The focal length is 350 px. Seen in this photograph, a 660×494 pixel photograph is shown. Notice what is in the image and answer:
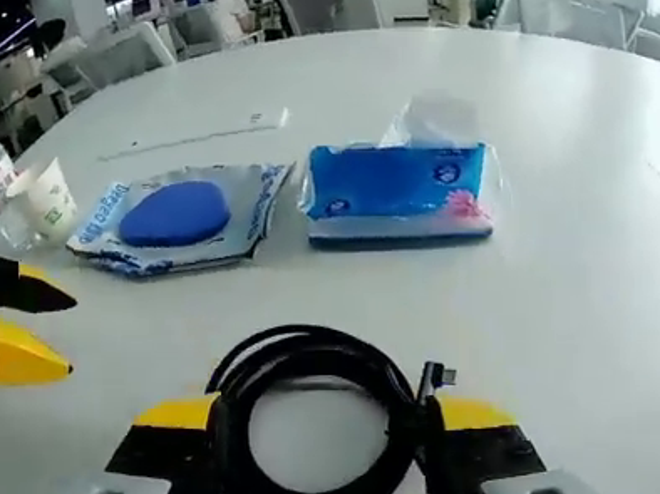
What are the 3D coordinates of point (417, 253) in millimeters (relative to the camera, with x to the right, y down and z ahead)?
(64, 5, 252)

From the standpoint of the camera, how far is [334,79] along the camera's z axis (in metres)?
0.545

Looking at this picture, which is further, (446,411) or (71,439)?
(71,439)

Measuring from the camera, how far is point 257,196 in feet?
1.017

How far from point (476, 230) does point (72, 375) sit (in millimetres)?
322

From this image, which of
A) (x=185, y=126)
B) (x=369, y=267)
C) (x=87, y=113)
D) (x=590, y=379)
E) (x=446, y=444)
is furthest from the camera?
(x=87, y=113)

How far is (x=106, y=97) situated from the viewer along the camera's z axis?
0.798m

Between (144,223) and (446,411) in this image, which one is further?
(144,223)

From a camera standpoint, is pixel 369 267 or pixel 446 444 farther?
pixel 369 267

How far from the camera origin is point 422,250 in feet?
0.834

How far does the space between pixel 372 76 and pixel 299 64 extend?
188 mm

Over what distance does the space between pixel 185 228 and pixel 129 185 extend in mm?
161

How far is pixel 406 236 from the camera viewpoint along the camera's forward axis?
0.249m

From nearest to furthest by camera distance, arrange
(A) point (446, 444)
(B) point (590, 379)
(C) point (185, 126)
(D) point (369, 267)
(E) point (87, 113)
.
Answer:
(A) point (446, 444) < (B) point (590, 379) < (D) point (369, 267) < (C) point (185, 126) < (E) point (87, 113)

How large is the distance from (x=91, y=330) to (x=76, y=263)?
104mm

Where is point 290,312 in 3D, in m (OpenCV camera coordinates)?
(-0.026, 0.043, 0.229)

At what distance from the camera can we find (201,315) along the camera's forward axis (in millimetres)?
234

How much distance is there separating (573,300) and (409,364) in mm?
129

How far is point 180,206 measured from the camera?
0.310 m

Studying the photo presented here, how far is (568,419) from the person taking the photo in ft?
0.496

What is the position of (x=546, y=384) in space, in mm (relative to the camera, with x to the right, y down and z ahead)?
(129, 81, 170)

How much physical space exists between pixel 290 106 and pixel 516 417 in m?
0.461

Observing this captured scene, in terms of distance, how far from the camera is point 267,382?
0.606 feet
